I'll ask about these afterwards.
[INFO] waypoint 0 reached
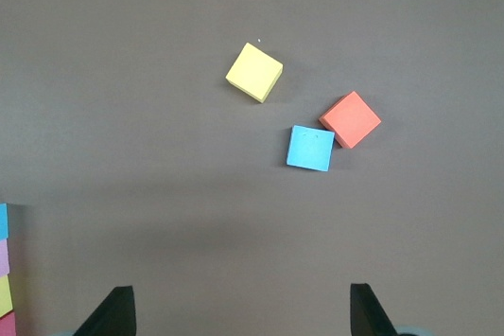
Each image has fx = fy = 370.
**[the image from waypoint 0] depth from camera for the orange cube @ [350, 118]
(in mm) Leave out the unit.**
531

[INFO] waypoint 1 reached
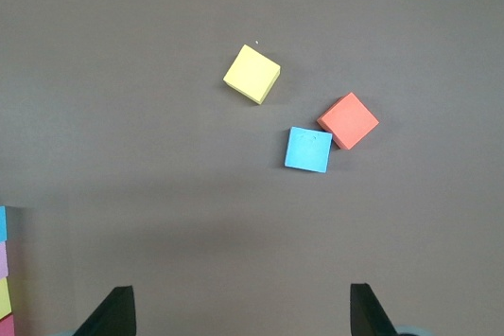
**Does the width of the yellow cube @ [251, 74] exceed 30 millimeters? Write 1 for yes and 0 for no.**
1

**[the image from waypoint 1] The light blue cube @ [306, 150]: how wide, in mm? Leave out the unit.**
64

